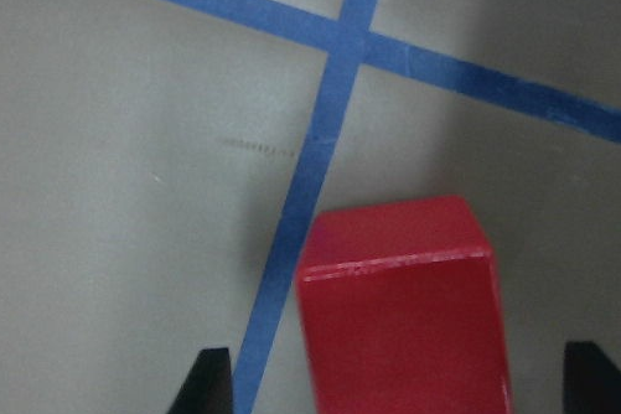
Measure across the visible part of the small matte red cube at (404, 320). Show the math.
Actual span ≈ 4.8 cm
Opposite edges: (304, 332), (500, 309)
Span in the image = √((500 - 304)² + (332 - 309)²) = 197 px
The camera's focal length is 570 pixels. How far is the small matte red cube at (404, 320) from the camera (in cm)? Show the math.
Depth = focal length · actual span / span in the image = 570 · 4.8 / 197 = 13.9 cm
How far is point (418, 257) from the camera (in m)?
0.139
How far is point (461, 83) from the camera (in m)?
0.175
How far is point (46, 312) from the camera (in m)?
0.194
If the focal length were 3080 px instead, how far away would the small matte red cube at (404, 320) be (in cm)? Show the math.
Depth = focal length · actual span / span in the image = 3080 · 4.8 / 197 = 75.0 cm
